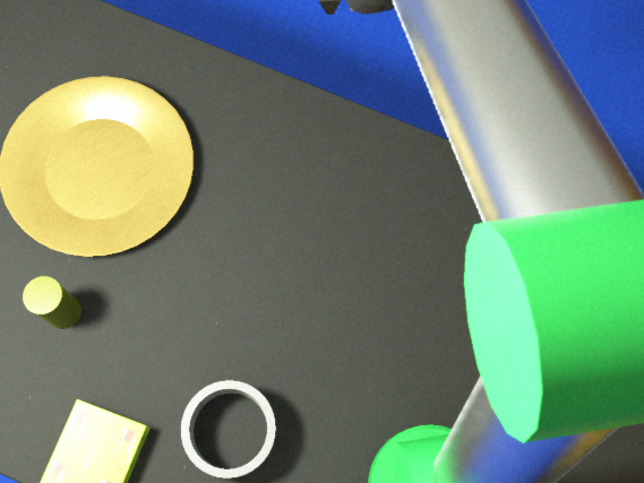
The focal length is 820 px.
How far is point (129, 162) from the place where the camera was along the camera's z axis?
0.915 m

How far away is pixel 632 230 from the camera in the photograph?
325 mm

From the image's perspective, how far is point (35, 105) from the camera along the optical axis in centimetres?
91.1

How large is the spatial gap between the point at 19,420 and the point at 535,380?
2.187 ft

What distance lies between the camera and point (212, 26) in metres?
1.721

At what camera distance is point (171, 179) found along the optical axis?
0.903 metres

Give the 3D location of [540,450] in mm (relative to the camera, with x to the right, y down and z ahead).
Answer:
(111, 107, 425)

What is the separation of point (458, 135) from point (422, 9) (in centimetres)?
9.4

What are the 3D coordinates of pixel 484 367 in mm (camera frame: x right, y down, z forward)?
(75, 57, 379)

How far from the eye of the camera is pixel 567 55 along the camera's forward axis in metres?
1.749

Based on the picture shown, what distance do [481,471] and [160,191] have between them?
1.720 feet

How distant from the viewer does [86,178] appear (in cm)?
90.7

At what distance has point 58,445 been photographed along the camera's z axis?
807 millimetres

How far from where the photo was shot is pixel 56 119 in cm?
91.7

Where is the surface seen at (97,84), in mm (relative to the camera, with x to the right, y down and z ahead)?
(-257, -180, 924)
